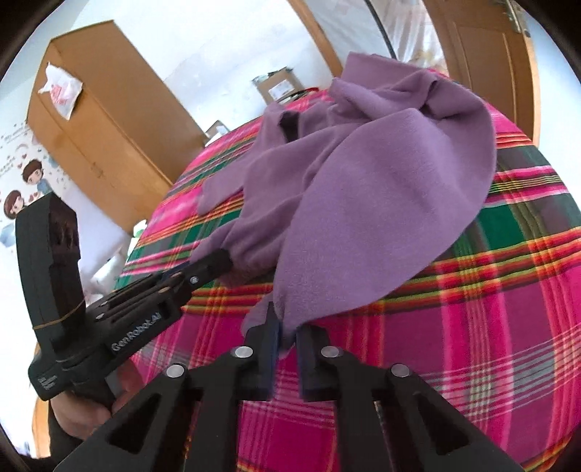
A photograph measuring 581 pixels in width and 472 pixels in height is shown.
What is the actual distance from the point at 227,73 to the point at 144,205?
0.987 m

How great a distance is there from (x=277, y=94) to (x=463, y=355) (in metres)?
1.308

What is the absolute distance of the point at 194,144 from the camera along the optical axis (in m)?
1.275

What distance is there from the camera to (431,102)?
0.187 metres

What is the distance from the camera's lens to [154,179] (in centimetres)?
104.2

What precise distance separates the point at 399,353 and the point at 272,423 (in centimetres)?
9.1

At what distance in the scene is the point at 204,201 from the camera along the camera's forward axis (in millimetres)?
353

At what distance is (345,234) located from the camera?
0.124m

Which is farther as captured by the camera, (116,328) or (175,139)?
(175,139)

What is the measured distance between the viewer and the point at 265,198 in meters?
0.229

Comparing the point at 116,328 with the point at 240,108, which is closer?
the point at 116,328

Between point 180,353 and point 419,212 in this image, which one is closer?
point 419,212

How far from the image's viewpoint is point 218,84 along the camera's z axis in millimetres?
1081

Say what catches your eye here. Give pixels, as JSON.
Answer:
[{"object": "wooden wardrobe", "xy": [105, 120]}]

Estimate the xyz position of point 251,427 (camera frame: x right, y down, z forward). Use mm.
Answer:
(-26, 122, 116)

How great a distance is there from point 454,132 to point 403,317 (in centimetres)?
19.7

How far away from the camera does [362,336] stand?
12.5 centimetres

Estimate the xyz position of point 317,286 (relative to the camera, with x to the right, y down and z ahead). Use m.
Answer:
(0.015, 0.019, 0.118)
